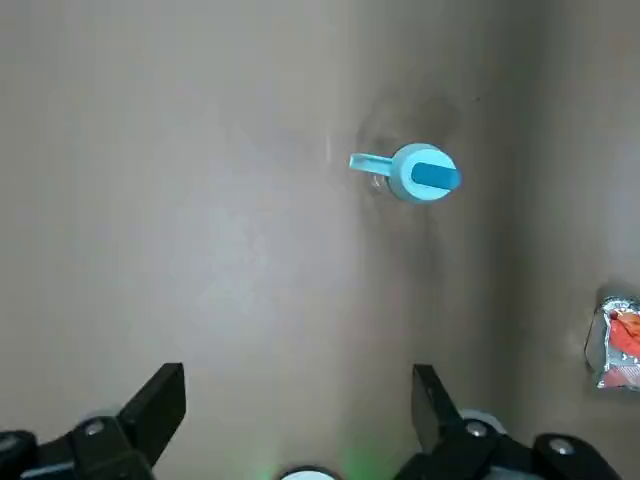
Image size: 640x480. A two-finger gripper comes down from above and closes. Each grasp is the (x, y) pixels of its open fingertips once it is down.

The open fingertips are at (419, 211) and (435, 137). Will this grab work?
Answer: Yes

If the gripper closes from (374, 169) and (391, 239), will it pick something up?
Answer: No

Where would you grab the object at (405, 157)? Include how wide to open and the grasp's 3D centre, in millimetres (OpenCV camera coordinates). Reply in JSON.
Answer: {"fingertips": [[403, 137], [415, 210]], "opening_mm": 81, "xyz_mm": [98, -78, 430]}

